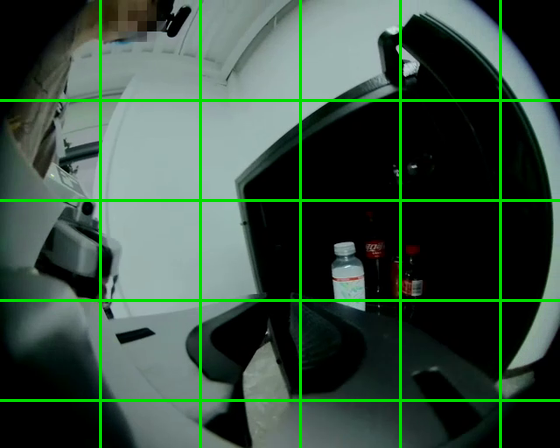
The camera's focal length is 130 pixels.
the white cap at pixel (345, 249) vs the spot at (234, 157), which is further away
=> the spot at (234, 157)
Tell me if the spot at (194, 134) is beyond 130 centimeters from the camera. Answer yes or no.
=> no
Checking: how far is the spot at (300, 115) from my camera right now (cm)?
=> 54.5 centimeters
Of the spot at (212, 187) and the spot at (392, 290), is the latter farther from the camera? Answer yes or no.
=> no
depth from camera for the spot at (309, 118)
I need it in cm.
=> 14.7 centimeters
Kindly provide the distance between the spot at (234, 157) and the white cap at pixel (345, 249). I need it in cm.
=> 106.0 centimeters
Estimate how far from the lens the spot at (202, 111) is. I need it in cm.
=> 82.1 centimeters
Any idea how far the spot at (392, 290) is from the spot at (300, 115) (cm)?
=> 79.9 centimeters
